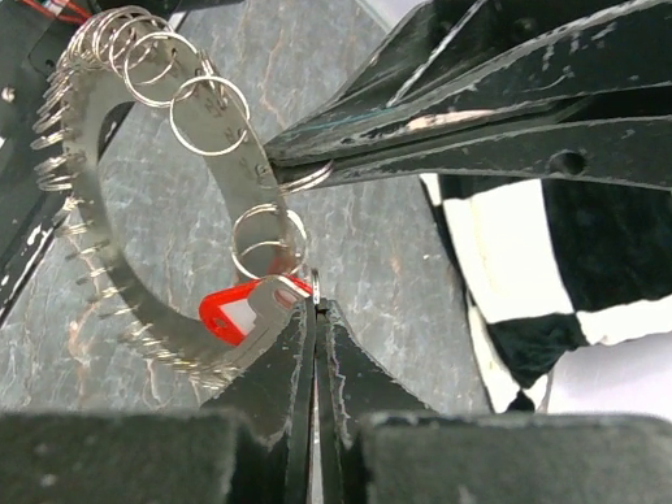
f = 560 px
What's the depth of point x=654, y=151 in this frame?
approximately 0.139 metres
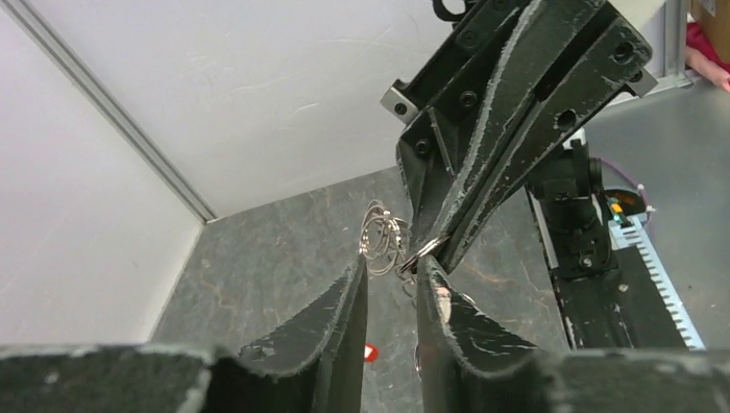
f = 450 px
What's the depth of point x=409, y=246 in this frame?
approximately 0.159 metres
